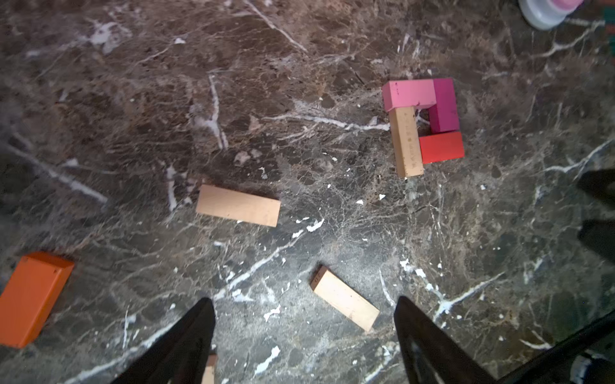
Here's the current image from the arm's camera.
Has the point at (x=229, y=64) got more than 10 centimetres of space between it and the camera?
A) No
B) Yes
B
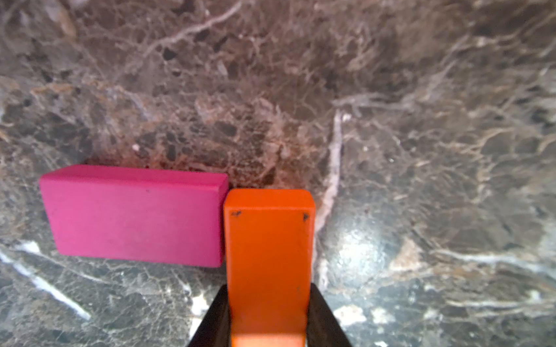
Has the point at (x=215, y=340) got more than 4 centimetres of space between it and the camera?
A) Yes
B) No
A
